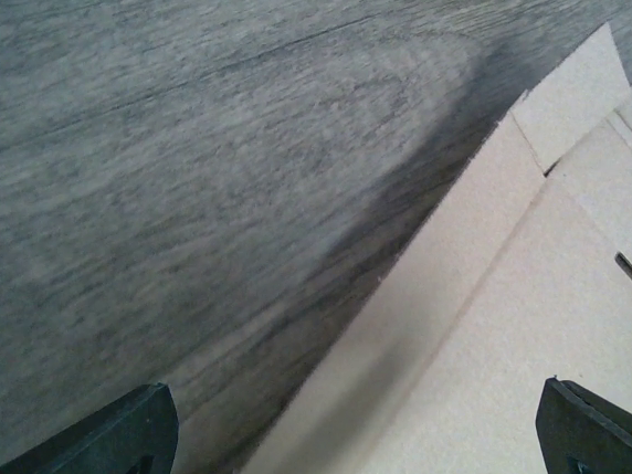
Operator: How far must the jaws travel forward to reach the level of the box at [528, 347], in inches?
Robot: roughly 1.8 in
